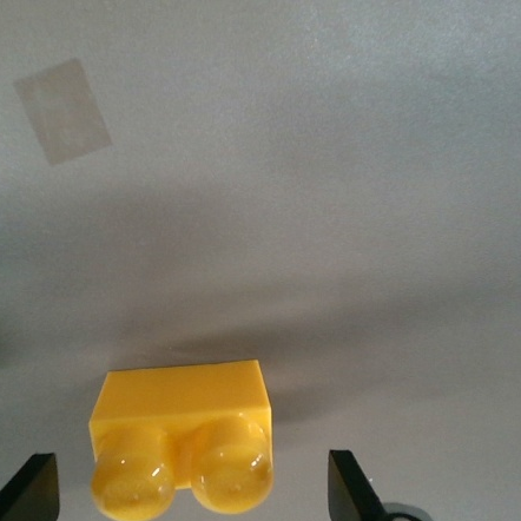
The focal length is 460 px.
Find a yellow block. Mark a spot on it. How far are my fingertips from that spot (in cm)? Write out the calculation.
Where the fingertips would meet: pixel (195, 460), depth ≈ 16.4 cm
Yellow block: pixel (182, 439), depth ≈ 15.7 cm
Forward = object depth − fingertip depth = 15.7 − 16.4 = -0.7 cm
Right of the fingertips ≈ -0.4 cm
Down from the fingertips ≈ -1.0 cm
Total distance = √(forward² + right² + down²) = √((-0.7)² + (-0.4)² + (-1.0)²) = 1.3 cm
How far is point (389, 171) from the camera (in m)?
0.170
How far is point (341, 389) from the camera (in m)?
0.195
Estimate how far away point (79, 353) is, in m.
0.182
